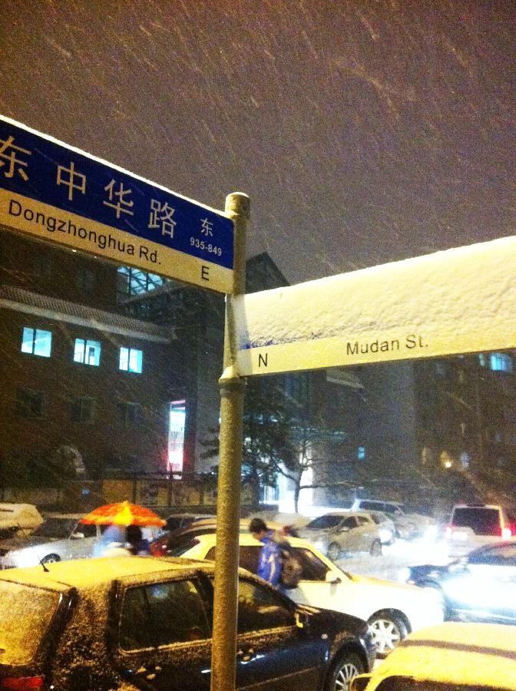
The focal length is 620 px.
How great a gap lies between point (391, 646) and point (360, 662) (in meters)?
2.15

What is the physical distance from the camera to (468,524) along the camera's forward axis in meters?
17.6

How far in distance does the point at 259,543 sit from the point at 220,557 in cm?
548

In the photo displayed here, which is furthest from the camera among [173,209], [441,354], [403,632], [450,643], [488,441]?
[488,441]

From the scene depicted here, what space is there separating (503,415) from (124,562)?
56.3m

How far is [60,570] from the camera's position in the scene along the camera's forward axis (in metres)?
4.67

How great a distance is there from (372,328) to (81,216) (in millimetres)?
1505

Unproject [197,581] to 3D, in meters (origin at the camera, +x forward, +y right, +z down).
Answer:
(4.82, -0.47, 1.83)

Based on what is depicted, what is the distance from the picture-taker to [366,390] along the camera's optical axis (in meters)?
46.2

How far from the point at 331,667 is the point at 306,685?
406 mm

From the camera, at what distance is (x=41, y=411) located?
31.1 m

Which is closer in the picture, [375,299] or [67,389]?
[375,299]

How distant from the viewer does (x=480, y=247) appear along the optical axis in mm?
2803

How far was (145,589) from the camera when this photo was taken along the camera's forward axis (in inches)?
175

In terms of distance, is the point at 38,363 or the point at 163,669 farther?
the point at 38,363

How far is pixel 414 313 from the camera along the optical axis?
2.90 meters

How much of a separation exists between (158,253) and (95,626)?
8.08ft

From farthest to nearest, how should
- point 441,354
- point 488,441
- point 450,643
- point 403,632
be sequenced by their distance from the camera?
point 488,441
point 403,632
point 450,643
point 441,354

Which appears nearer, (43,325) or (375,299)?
(375,299)

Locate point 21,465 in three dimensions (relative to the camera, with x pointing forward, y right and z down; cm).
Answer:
(2942, -1115, 568)

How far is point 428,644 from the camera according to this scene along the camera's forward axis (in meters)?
4.10

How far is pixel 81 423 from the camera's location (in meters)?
32.6

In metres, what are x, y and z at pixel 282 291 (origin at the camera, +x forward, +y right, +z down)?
(3.41, 0.14, -0.30)
